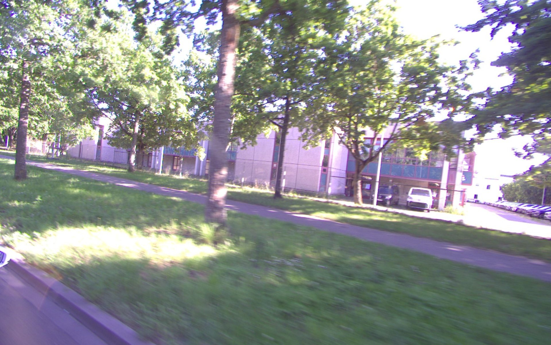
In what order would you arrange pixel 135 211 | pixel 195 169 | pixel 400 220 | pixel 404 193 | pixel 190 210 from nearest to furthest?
pixel 135 211, pixel 190 210, pixel 400 220, pixel 404 193, pixel 195 169

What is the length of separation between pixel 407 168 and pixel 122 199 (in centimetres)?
2635

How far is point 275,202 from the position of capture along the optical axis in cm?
1229

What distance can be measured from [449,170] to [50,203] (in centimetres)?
2891

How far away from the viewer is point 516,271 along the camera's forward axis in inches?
230

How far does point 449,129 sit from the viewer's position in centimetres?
998

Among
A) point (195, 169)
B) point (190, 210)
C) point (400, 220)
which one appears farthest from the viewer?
point (195, 169)

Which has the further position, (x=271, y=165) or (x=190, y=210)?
(x=271, y=165)

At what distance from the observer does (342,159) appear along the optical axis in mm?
29908

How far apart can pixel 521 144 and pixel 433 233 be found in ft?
30.2

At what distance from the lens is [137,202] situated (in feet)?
27.5

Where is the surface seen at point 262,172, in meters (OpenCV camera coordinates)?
(-1.57, -0.86, 30.99)

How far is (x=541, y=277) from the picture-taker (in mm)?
5552

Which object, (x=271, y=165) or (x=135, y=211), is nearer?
(x=135, y=211)

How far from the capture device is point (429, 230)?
31.6 feet

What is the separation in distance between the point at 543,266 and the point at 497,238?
330 centimetres

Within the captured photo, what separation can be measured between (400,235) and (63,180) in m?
12.8

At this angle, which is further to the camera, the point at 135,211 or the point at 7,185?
the point at 7,185

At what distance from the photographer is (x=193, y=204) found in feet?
30.2

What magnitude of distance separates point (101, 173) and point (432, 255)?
61.1 feet

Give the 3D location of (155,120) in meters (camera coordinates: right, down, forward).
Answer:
(-11.10, -5.22, 25.97)

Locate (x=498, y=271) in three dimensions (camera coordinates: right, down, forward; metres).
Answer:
(4.40, 1.73, 5.62)

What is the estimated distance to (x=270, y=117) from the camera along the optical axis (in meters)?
12.8
